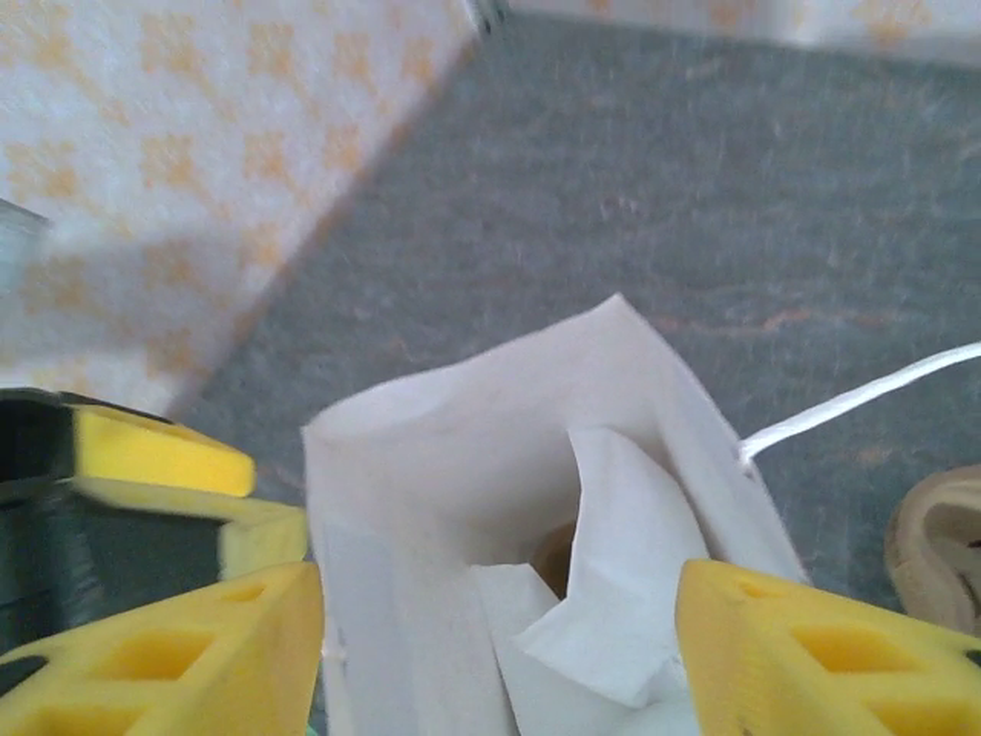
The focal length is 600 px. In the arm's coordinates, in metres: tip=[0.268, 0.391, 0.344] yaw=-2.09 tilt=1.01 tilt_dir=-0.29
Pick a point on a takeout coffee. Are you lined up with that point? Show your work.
Takeout coffee: at (552, 546)
Where the gripper would land if lowered vertically: (647, 654)
Error right in the image ≈ -0.062 m
Error up in the image ≈ 0.066 m
Image right, in the arm's axes = (cos(yaw), sin(yaw)) = (cos(-2.09), sin(-2.09)) = (-0.496, -0.868)
Image up, in the arm's axes = (-sin(yaw), cos(yaw)) = (0.868, -0.496)
Move = error right * image right + error up * image up = -0.062 * (-0.496, -0.868) + 0.066 * (0.868, -0.496) = (0.088, 0.021) m
New position = tip + move = (0.268, 0.391) + (0.088, 0.021) = (0.356, 0.412) m
Distance to move = sqrt(0.088^2 + 0.021^2) = 0.090 m
Lined up (within 0.02 m)? 0.090 >= 0.02, so no
